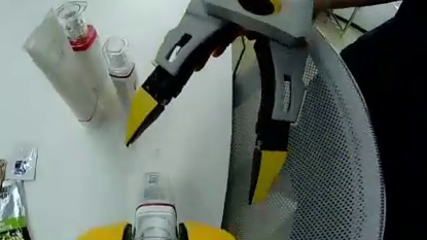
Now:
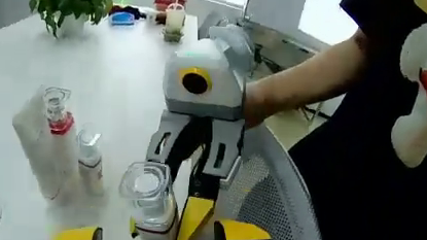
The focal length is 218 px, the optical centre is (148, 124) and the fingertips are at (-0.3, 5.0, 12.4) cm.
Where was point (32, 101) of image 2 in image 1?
[44, 23]
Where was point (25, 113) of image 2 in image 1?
[38, 36]
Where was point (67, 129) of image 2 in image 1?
[90, 42]
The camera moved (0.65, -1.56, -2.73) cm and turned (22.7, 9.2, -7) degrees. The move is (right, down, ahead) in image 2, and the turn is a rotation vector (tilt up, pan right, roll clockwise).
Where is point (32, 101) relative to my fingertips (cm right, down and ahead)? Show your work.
Same point in image 1: (44, 23)
Lens distortion: too large to triangulate
Estimated depth ≈ 21.2 cm
Right of the camera ≈ -12.6 cm
Down from the camera ≈ -2.5 cm
Offset = (right, down, depth) − fingertips = (-12.6, -2.5, 21.2) − (-0.3, 5.0, 12.4) = (-12.3, -7.5, 8.8) cm
Between the fingers? no
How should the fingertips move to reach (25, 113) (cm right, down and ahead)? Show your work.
Same point in image 1: (38, 36)
Lens distortion: too large to triangulate
Estimated depth ≈ 20.0 cm
Right of the camera ≈ -12.8 cm
Down from the camera ≈ -1.1 cm
Offset = (right, down, depth) − fingertips = (-12.8, -1.1, 20.0) − (-0.3, 5.0, 12.4) = (-12.5, -6.1, 7.6) cm
Between the fingers? no
